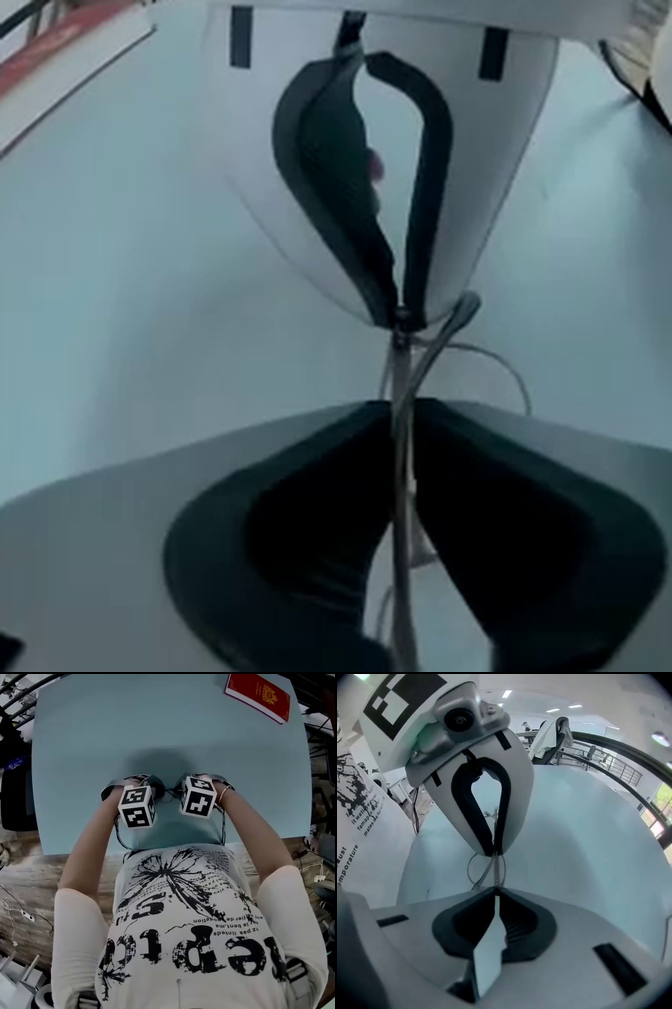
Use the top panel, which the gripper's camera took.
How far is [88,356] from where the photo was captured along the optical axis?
204mm

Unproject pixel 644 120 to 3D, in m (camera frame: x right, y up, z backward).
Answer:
(0.217, 0.140, -0.197)

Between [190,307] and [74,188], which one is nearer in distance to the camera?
[190,307]

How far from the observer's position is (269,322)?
0.192 m

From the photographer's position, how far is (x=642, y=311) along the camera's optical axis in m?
0.151

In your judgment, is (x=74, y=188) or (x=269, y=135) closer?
(x=269, y=135)

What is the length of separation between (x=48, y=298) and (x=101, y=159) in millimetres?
137

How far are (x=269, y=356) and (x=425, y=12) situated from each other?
150 millimetres

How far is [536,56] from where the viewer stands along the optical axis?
0.268 feet

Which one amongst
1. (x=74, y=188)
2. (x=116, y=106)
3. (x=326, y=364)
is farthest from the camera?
(x=116, y=106)

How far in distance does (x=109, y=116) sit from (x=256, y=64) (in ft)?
1.066

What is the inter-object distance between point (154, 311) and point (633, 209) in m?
0.267

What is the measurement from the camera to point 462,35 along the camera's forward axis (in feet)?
0.274

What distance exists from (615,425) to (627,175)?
152mm

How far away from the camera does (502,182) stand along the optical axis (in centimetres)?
10.7

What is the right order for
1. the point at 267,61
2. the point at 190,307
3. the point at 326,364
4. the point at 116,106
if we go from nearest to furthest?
the point at 267,61
the point at 326,364
the point at 190,307
the point at 116,106

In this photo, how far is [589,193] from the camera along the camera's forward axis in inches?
7.21

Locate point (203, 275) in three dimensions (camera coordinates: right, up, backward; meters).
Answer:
(-0.072, 0.030, -0.213)

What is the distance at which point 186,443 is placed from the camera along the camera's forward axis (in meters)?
0.174

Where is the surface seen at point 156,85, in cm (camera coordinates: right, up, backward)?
(-19.3, 24.0, -33.9)

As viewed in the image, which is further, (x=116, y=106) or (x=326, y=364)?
(x=116, y=106)

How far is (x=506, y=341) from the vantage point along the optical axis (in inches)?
6.41

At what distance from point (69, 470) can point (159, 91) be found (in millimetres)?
341
